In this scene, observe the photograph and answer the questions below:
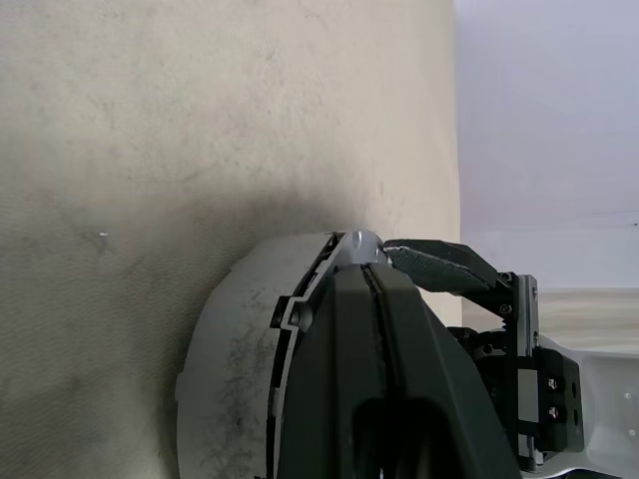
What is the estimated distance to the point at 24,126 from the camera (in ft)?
0.220

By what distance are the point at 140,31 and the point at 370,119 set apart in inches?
6.66

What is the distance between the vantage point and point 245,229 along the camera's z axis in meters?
0.121

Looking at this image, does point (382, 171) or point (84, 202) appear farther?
point (382, 171)

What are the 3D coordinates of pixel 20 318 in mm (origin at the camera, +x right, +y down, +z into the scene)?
(-50, 13, 65)

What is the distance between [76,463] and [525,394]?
152 mm

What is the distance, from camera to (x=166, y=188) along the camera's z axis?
93 millimetres

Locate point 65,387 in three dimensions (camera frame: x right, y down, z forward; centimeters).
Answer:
(-4.7, 2.7, 7.2)

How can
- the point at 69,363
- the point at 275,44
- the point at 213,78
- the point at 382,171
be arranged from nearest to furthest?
the point at 69,363, the point at 213,78, the point at 275,44, the point at 382,171

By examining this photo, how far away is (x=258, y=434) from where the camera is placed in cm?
7.7

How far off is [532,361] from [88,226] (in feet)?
0.526

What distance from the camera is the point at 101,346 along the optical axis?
0.078m

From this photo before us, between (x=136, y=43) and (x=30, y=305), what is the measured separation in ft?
0.196

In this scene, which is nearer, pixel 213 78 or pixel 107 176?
pixel 107 176

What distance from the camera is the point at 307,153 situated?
0.161 meters

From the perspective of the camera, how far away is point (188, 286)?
9.8 centimetres

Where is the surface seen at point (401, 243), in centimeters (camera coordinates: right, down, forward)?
(2.8, 0.1, 13.6)

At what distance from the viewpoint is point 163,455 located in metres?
0.088

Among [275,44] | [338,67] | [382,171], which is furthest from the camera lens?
[382,171]

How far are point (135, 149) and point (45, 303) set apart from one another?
37 millimetres

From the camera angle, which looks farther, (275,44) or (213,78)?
(275,44)

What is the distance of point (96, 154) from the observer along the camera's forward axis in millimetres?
78
